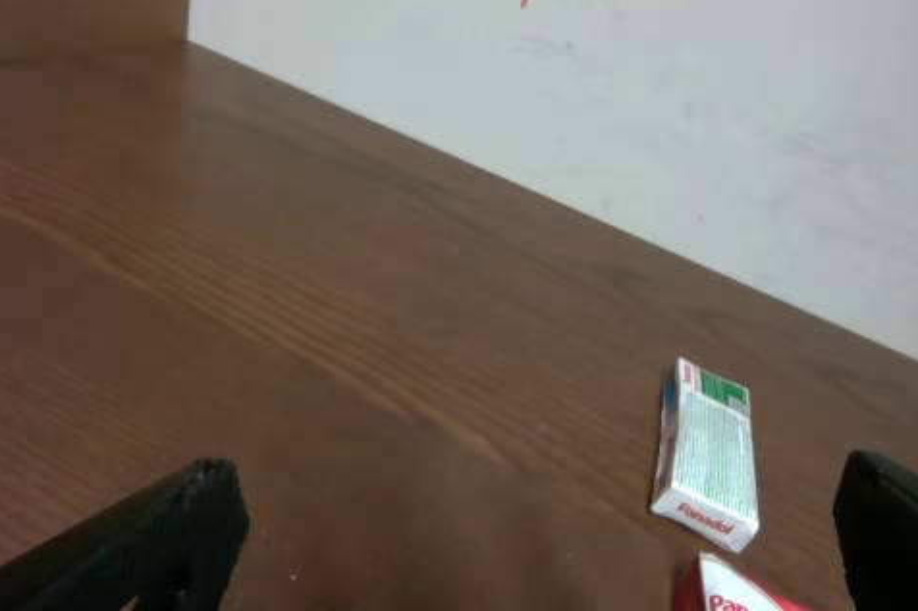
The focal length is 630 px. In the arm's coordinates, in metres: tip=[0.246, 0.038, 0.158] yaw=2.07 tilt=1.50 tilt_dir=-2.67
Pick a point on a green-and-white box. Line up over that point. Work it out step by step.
Green-and-white box: at (706, 473)
Going straight down, the gripper lands: below the picture
Error right in the picture ≈ 0.150 m
Error up in the picture ≈ 0.161 m
Picture right, in the arm's axes = (cos(yaw), sin(yaw)) = (cos(2.07), sin(2.07)) = (-0.479, 0.878)
Picture up, in the arm's axes = (-sin(yaw), cos(yaw)) = (-0.878, -0.479)
Move = error right × picture right + error up × picture up = 0.150 × (-0.479, 0.878) + 0.161 × (-0.878, -0.479) = (-0.213, 0.055) m
Goal = tip + move = (0.246, 0.038) + (-0.213, 0.055) = (0.033, 0.093) m
Length of the move = √((-0.213)² + 0.055²) = 0.220 m
Lined up before the move (within 0.02 m)? 0.220 ≥ 0.02, so no
